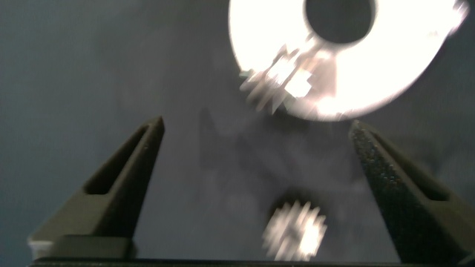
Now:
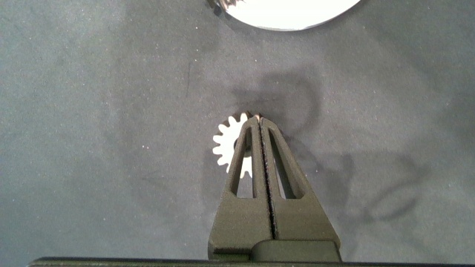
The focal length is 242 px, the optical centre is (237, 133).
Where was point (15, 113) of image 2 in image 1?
hidden
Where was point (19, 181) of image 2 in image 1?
hidden
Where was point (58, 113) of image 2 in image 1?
hidden
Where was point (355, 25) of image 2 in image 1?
[404, 98]
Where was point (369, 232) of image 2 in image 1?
out of view
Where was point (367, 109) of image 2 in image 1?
hidden
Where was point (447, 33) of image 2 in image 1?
out of view
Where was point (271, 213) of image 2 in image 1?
on the gripper
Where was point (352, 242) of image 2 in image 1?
out of view
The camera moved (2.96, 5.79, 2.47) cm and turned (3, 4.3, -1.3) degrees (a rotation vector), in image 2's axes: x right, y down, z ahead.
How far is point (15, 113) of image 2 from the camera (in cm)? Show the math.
Same point in image 1: hidden, so can't triangulate
Depth by eye ≈ 18.7 cm
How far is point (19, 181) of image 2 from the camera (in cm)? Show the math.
Same point in image 1: hidden, so can't triangulate
Depth by eye ≈ 19.8 cm
